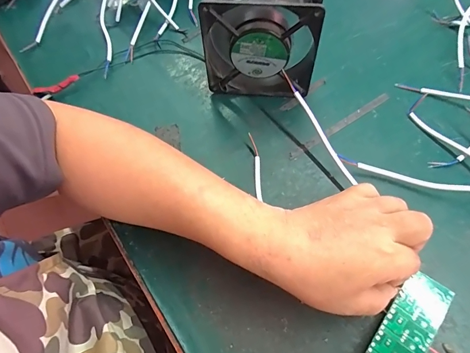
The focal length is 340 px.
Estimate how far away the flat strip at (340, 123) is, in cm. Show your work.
Edge pixels: (289, 157), (388, 95)
Physical span ≈ 13.5 cm
Span in pixels = √((388 − 289)² + (157 − 95)²) = 117 px
Distance from the camera = focal length × physical span / span in pixels = 340 × 13.5 / 117 = 39.2 cm
